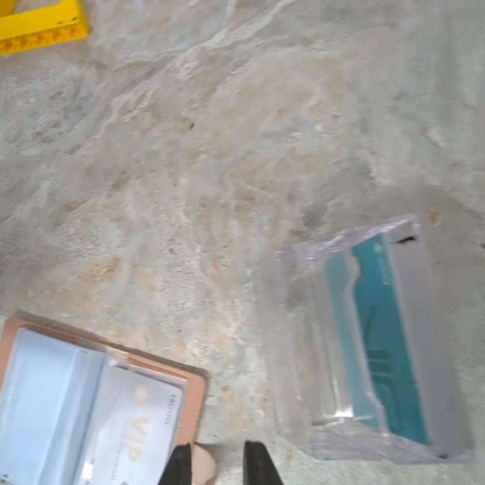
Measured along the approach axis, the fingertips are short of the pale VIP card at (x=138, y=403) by 112 millimeters.
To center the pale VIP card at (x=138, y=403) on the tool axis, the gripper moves 59 millimeters to the left and 102 millimeters down.
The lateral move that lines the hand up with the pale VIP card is 59 millimeters to the left.
